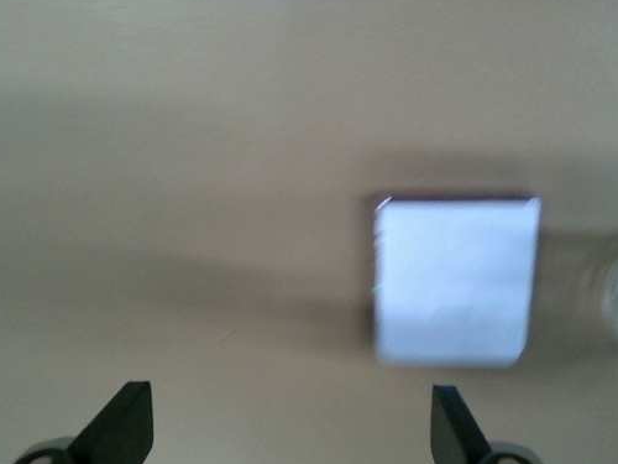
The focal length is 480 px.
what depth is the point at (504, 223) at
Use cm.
22.8 centimeters
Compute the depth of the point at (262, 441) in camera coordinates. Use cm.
30.4 centimeters
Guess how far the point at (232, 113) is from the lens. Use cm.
24.3 centimeters
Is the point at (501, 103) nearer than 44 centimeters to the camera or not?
yes
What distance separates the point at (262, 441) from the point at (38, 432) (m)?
0.154 meters
